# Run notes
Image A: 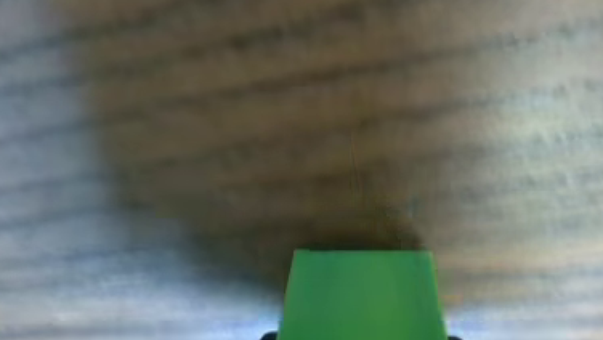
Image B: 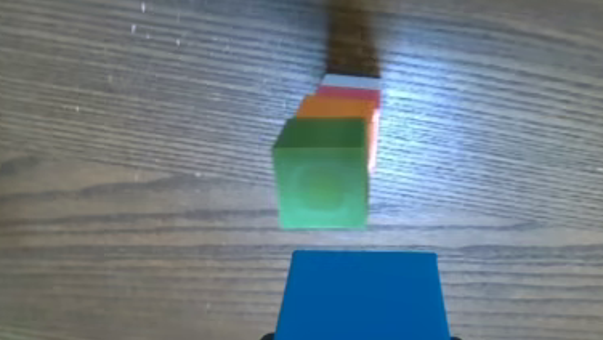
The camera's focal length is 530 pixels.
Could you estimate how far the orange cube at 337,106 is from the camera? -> 7.1 inches.
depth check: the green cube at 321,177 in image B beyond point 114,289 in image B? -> No.
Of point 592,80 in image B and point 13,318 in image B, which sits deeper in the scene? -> Point 13,318 in image B.
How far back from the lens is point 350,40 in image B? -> 9.3 inches.
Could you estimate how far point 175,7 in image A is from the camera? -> 3.5 inches.
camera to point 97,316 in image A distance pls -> 4.7 inches.
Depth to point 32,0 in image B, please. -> 10.0 inches.
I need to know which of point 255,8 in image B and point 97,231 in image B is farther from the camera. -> Point 97,231 in image B.
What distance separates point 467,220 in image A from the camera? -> 3.9 inches.
